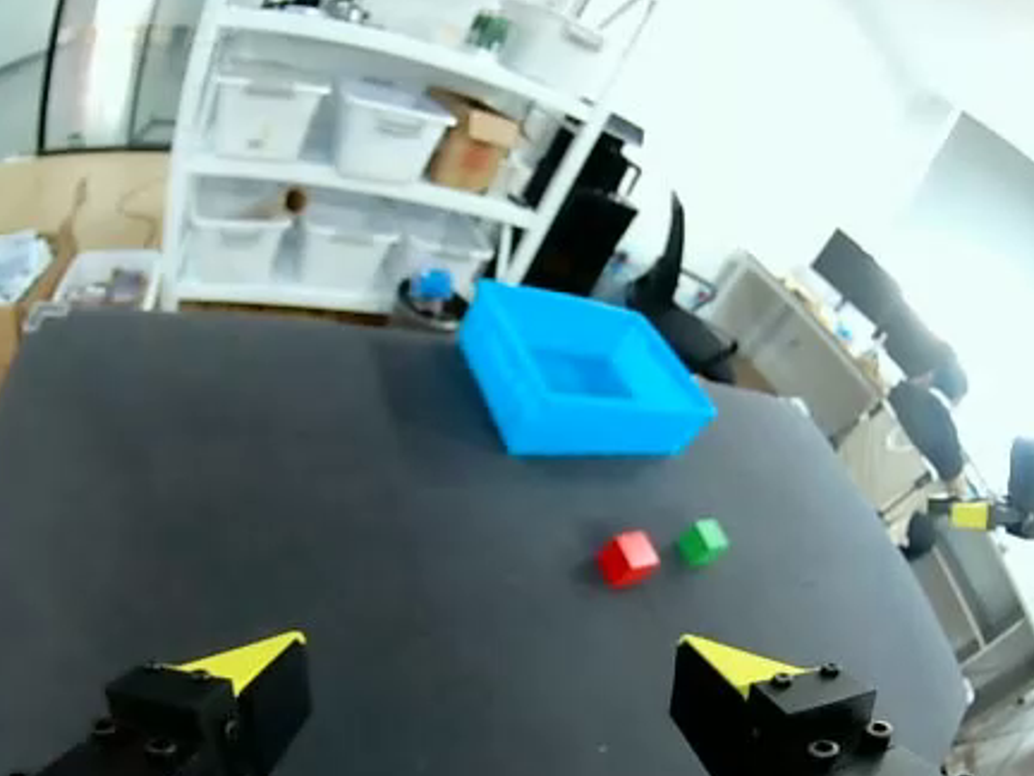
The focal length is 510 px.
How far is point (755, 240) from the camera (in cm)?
241.6
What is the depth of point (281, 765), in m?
0.204
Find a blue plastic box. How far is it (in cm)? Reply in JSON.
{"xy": [578, 379], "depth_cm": 55.2}
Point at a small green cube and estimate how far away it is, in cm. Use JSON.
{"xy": [700, 542], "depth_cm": 41.7}
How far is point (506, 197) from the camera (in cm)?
148.9
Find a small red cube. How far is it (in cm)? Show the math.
Pixel: (625, 559)
Opposite edges: (601, 571), (653, 545)
Size in the image = sqrt((653 - 601)^2 + (571 - 545)^2) = 58 px
Actual size ≈ 4.4 cm
Depth = focal length * actual size / size in the image = 510 * 4.4 / 58 = 38.7 cm
